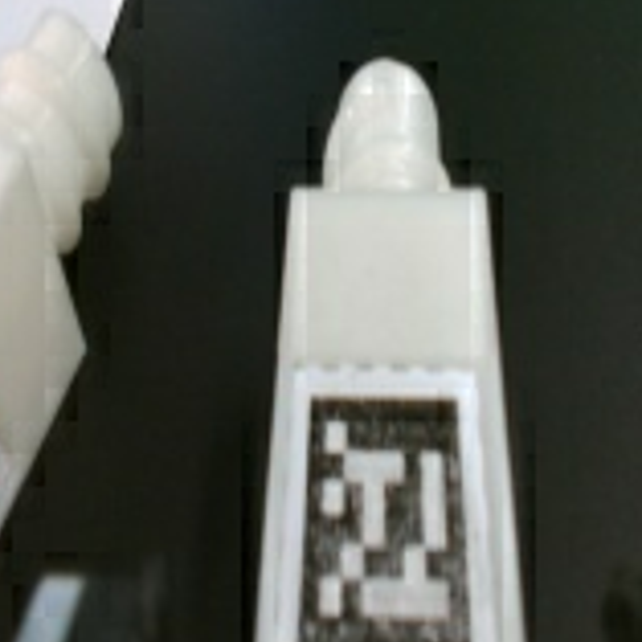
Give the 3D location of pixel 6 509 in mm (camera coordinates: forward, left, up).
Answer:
(117, 55, -19)

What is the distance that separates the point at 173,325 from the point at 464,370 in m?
0.07

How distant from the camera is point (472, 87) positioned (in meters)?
0.15

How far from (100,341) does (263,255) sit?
34 millimetres

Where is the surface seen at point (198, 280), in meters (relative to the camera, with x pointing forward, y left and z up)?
(0.136, 0.026, 0.005)

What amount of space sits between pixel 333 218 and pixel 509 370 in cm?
4.6

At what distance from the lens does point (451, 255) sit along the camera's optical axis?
93mm

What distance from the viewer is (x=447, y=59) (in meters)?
0.16

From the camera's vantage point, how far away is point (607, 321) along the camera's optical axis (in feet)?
0.41

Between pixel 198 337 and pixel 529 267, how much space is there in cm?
6.8

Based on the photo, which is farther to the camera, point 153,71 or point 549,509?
point 153,71

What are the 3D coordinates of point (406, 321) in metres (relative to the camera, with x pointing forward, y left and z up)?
(0.089, -0.012, 0.000)

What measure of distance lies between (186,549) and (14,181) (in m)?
0.04

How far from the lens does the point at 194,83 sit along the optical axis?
16.0 centimetres

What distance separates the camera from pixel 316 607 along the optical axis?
7.6 cm

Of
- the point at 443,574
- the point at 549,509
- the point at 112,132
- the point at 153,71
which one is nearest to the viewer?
the point at 443,574

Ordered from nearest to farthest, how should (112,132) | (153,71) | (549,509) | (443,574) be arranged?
(443,574) < (549,509) < (112,132) < (153,71)

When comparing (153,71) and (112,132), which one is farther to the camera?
(153,71)

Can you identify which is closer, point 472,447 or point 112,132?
point 472,447

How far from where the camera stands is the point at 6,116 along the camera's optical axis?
0.12 m

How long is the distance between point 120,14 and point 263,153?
2.04 inches

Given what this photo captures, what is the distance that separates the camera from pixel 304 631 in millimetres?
75

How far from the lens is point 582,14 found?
0.16 m
